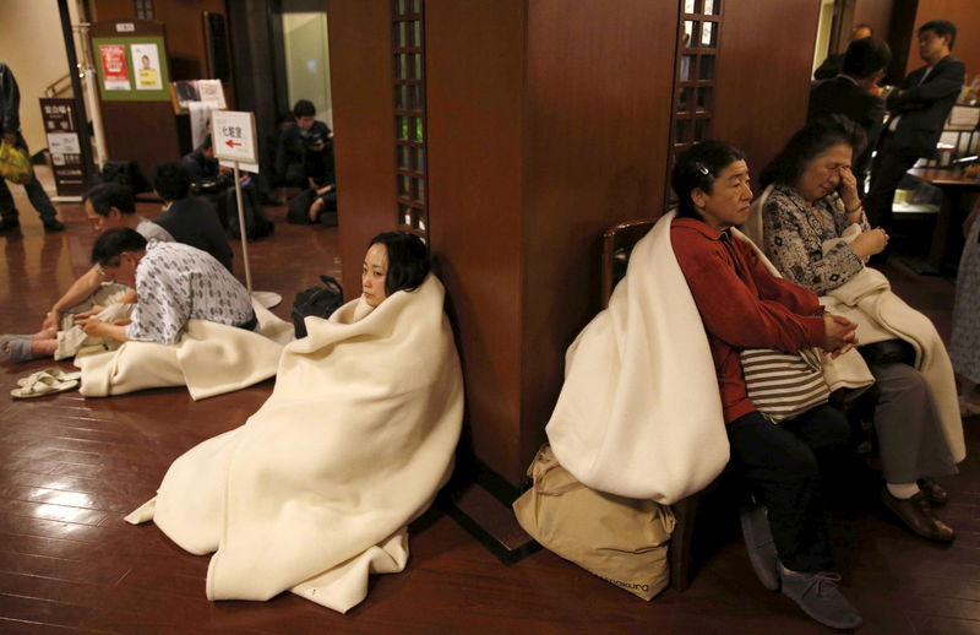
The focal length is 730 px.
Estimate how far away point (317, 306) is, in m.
3.580
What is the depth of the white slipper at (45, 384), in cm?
358.2
